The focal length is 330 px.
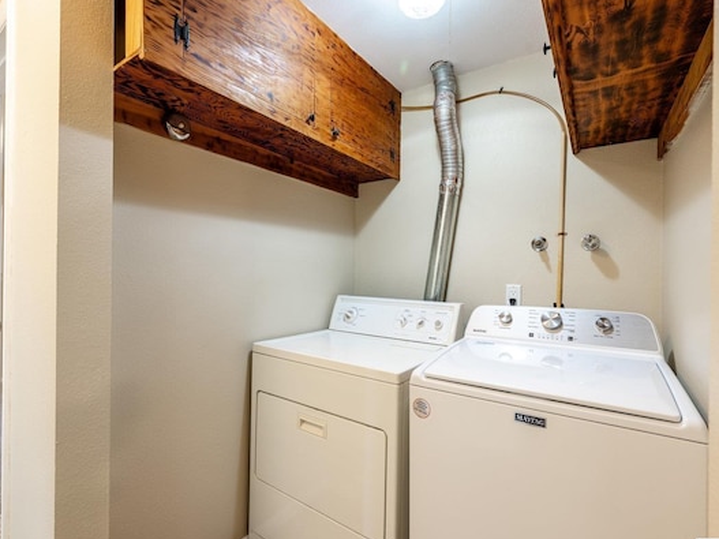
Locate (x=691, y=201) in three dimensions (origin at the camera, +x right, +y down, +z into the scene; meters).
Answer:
(1.03, -0.21, 1.02)

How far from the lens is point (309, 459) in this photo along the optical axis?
1347 mm

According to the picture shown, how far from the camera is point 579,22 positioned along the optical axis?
2.73 feet

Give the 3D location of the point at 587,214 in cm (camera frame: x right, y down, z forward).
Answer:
(110, -26, 159)

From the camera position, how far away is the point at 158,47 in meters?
0.93

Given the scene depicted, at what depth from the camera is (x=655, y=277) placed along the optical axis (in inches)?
57.3

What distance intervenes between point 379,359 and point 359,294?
0.96 m

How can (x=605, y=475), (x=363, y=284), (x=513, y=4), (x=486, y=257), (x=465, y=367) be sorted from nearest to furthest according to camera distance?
(x=605, y=475) < (x=465, y=367) < (x=513, y=4) < (x=486, y=257) < (x=363, y=284)

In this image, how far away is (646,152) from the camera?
4.88 feet

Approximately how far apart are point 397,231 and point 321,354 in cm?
103

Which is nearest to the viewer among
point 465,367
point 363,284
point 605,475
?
point 605,475

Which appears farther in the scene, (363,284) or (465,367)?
(363,284)

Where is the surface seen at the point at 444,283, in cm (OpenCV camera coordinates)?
(49, 8, 191)

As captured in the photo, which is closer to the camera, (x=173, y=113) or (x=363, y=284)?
(x=173, y=113)

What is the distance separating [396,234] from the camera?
2.14 meters

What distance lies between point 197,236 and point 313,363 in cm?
73

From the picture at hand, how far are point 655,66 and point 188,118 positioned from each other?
5.30 ft

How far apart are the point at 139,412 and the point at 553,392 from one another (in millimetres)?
1392

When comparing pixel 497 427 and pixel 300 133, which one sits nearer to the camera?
pixel 497 427

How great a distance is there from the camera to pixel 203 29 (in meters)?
1.04

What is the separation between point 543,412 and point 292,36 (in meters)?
1.60

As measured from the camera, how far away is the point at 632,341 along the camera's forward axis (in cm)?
131

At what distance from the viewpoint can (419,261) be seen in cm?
205
